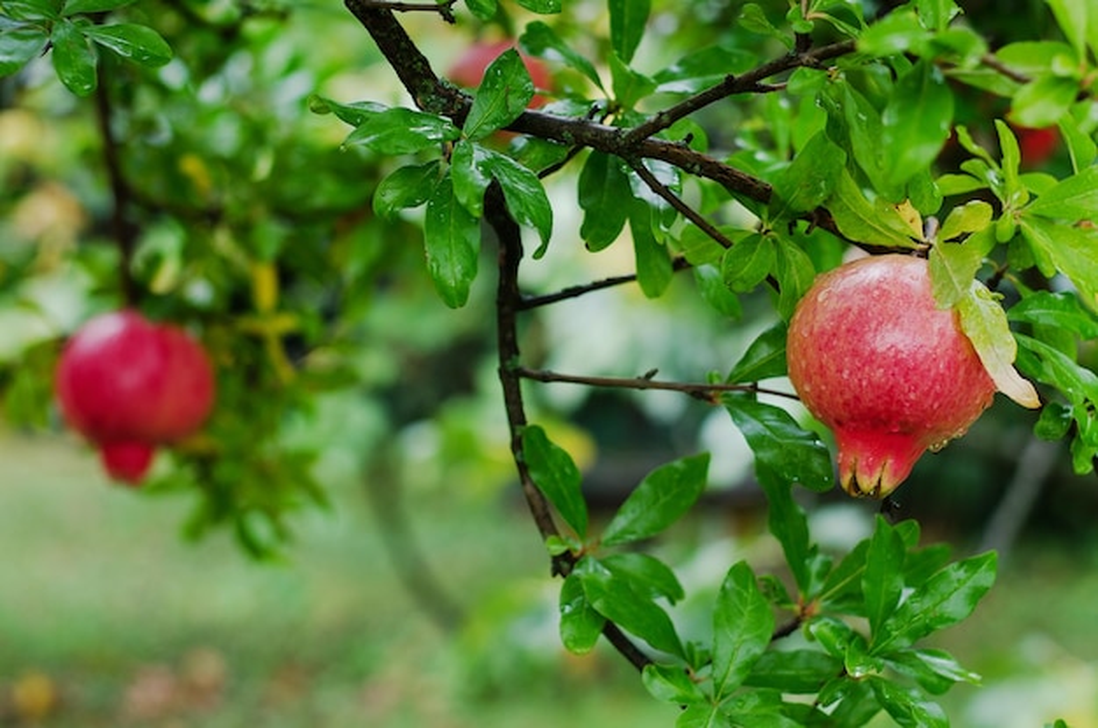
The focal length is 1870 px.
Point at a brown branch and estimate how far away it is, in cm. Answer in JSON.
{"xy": [644, 385], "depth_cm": 78.3}
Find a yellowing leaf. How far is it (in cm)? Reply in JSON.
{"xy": [995, 342], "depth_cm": 66.4}
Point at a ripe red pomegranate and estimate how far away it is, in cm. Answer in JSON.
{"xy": [883, 369], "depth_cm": 67.1}
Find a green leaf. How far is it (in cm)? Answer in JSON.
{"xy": [739, 628], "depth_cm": 73.4}
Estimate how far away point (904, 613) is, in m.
0.720
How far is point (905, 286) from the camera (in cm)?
67.6
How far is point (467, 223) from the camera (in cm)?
68.5
